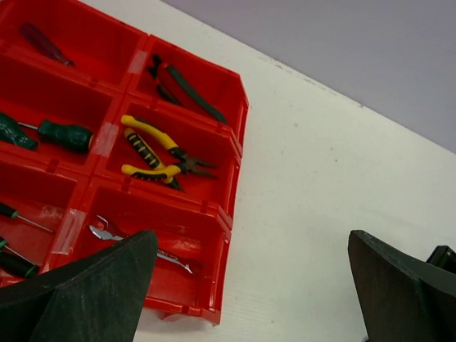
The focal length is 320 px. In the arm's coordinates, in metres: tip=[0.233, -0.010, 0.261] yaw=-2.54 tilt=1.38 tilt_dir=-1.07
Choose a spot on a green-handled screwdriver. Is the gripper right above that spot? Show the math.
Green-handled screwdriver: pixel (6, 210)
Where the gripper would land: (160, 300)
Gap right in the image ~ -0.157 m
Gap up in the image ~ 0.085 m
Image right, in the arm's axes = (cos(yaw), sin(yaw)) = (cos(-2.54), sin(-2.54)) = (-0.824, -0.566)
Image up, in the arm's axes = (-sin(yaw), cos(yaw)) = (0.566, -0.824)
Move = gap right * image right + gap up * image up = -0.157 * (-0.824, -0.566) + 0.085 * (0.566, -0.824) = (0.177, 0.019) m
Target = tip + move = (0.233, -0.010) + (0.177, 0.019) = (0.410, 0.009) m
Distance to move = sqrt(0.177**2 + 0.019**2) = 0.178 m
Lined up (within 0.02 m)? 0.178 >= 0.02, so no
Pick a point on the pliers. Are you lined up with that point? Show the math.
Pliers: pixel (188, 165)
Where the gripper would land: (160, 300)
Gap right in the image ~ 0.020 m
Gap up in the image ~ 0.183 m
Image right, in the arm's axes = (cos(yaw), sin(yaw)) = (cos(-2.54), sin(-2.54)) = (-0.824, -0.566)
Image up, in the arm's axes = (-sin(yaw), cos(yaw)) = (0.566, -0.824)
Move = gap right * image right + gap up * image up = 0.020 * (-0.824, -0.566) + 0.183 * (0.566, -0.824) = (0.087, -0.162) m
Target = tip + move = (0.233, -0.010) + (0.087, -0.162) = (0.320, -0.172) m
Distance to move = sqrt(0.087**2 + (-0.162)**2) = 0.184 m
Lined up (within 0.02 m)? 0.184 >= 0.02, so no
